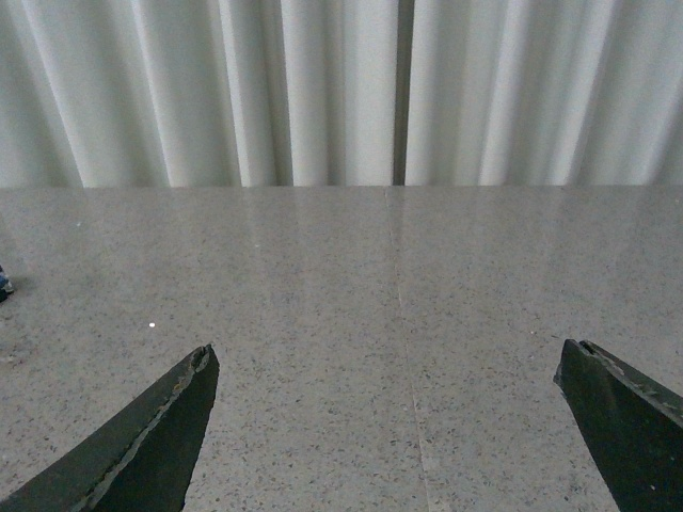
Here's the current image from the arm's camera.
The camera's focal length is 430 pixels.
Prompt: Judge whether the surface at (62, 356) lies more than 0.15m away from the camera.
Response: Yes.

Prompt: The surface at (62, 356) is how far from the surface at (147, 98) in m?
Response: About 0.455m.

Prompt: What's the depth of the surface at (132, 122) in this frame in m?
Response: About 0.679m.

Prompt: How far does the surface at (255, 156) lie from the point of view of this shot in m?
Response: About 0.670m.

Prompt: Report the depth difference of the surface at (147, 98) with respect to the surface at (173, 254). I need it in m.
Response: About 0.165m.

Prompt: How long would a straight line from the surface at (255, 156) to the surface at (666, 193) be in m?
Response: About 0.627m.

